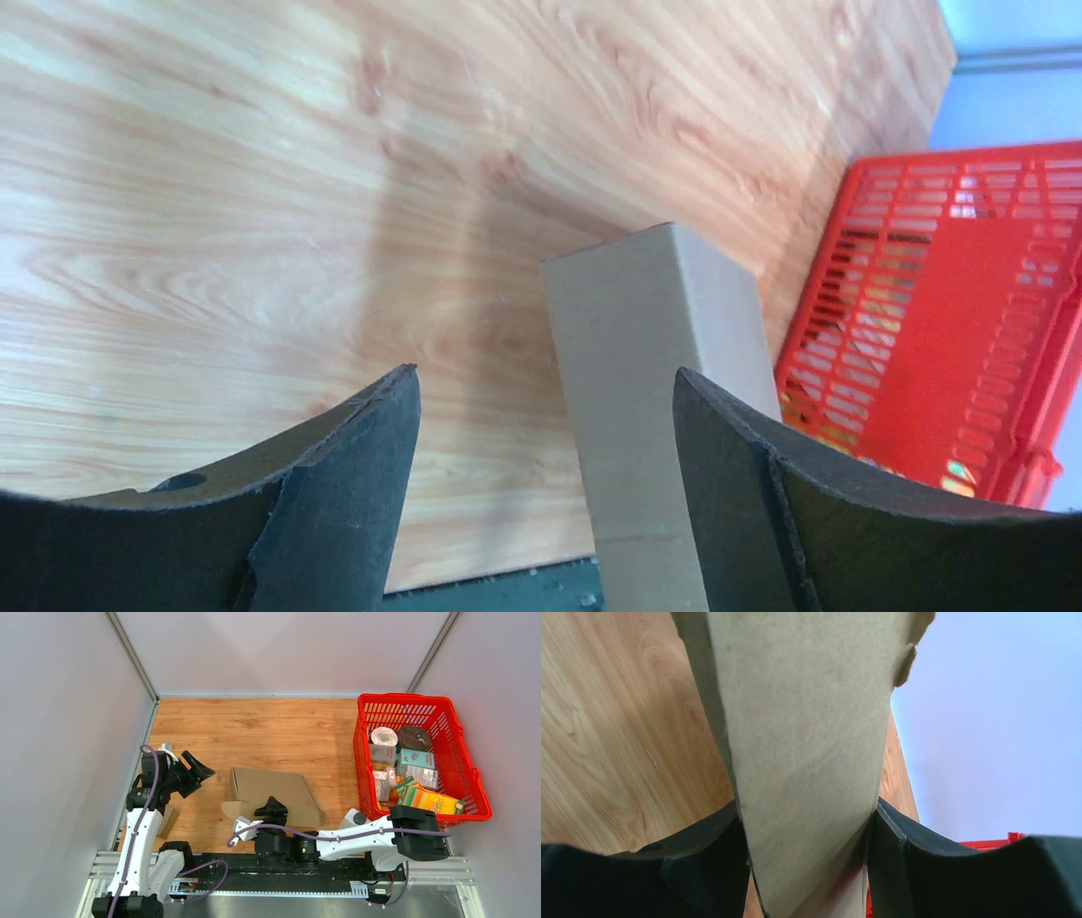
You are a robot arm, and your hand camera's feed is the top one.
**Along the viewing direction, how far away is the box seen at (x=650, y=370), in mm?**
The depth is 228 mm.

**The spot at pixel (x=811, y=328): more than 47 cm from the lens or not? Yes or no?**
Yes.

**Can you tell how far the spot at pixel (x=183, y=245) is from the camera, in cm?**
Estimated at 22.8 cm.

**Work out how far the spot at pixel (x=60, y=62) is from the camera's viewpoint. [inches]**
The spot at pixel (x=60, y=62) sits about 7.5 in away.

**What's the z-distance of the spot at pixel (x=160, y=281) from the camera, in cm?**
Roughly 22.6 cm from the viewpoint.

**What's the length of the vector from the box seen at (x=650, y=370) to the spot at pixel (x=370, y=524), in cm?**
Looks like 14.4 cm.

